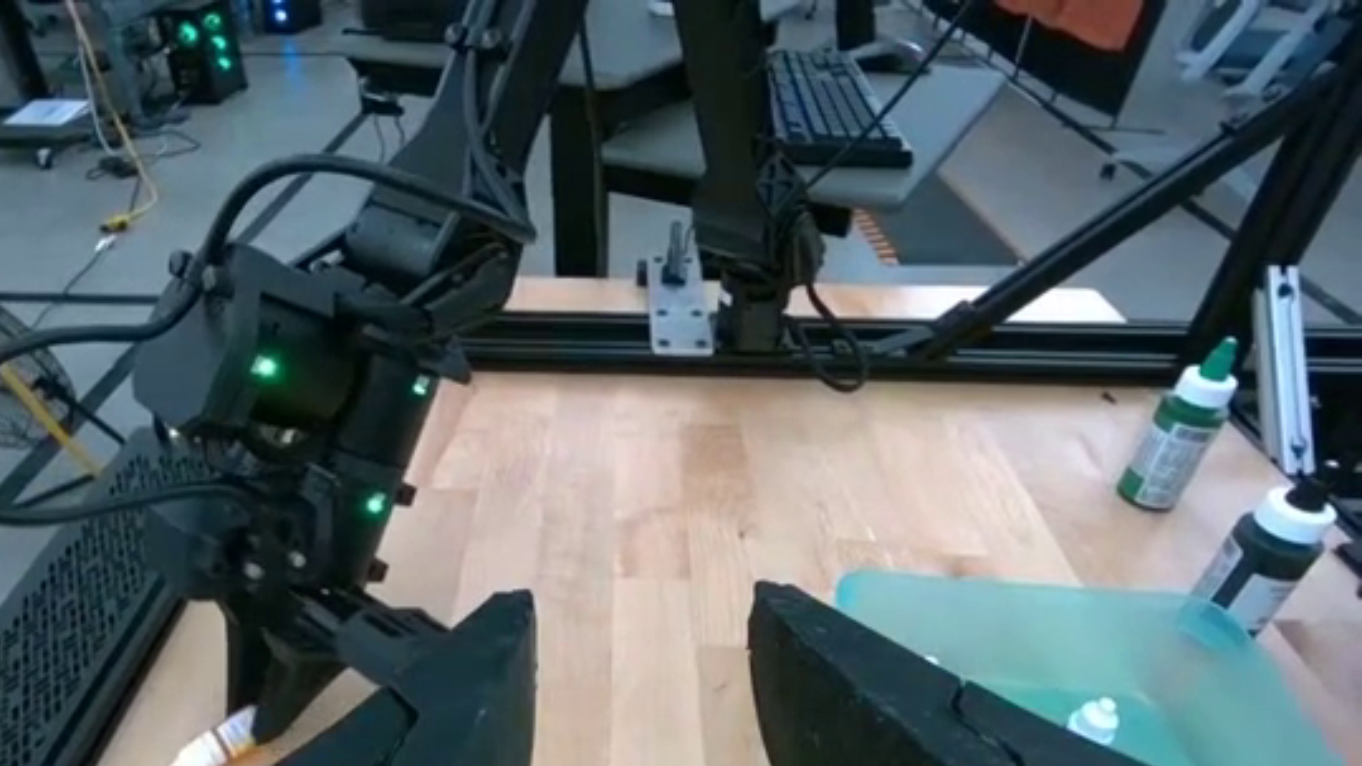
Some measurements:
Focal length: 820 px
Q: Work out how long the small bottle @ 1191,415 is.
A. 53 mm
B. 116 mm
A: B
